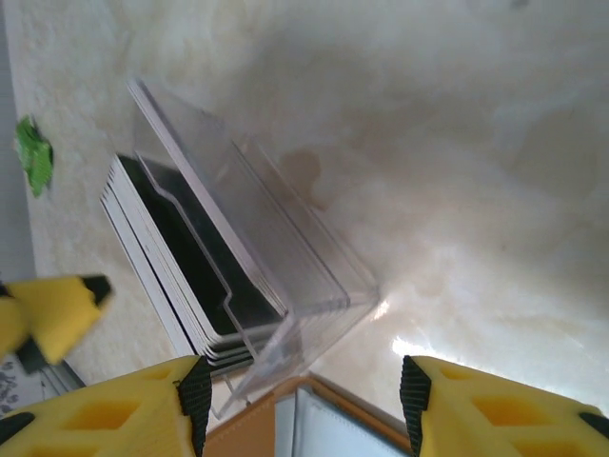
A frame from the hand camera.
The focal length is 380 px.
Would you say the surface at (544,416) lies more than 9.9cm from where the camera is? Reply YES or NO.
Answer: NO
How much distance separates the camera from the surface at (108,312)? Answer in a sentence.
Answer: I'd estimate 36.7cm.
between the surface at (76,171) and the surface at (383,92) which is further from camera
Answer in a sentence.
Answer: I think the surface at (76,171).
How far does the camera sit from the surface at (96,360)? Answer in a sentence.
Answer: That's 41.5cm.
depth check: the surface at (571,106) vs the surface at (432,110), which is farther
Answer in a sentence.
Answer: The farther one is the surface at (432,110).
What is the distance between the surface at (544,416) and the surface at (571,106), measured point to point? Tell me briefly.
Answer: ~8.3cm
